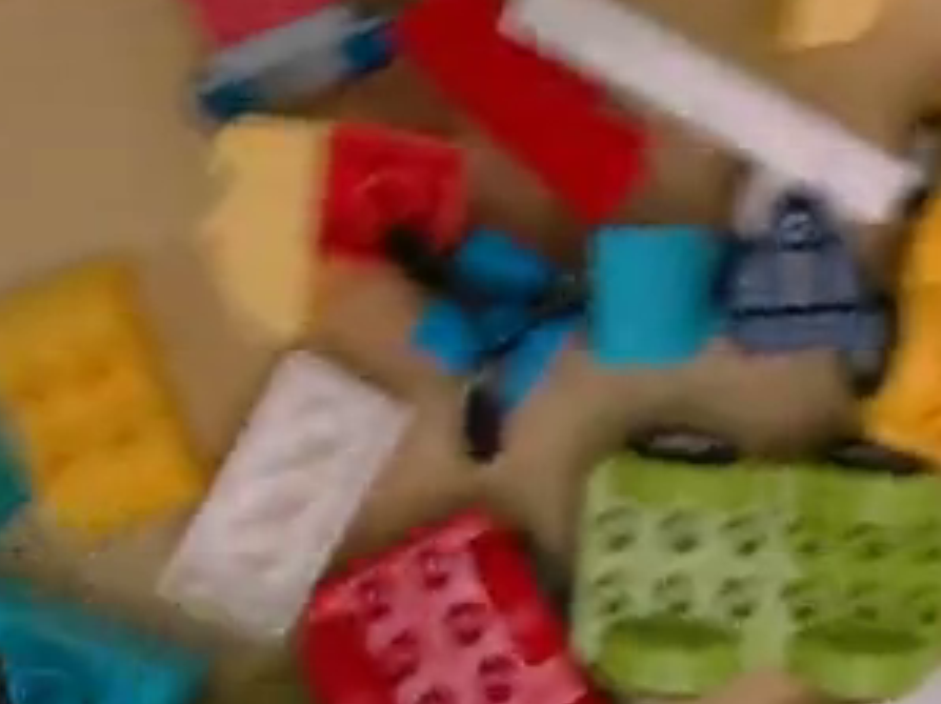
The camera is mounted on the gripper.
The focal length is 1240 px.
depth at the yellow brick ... 290 millimeters
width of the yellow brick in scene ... 38 millimeters
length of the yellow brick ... 64 millimeters
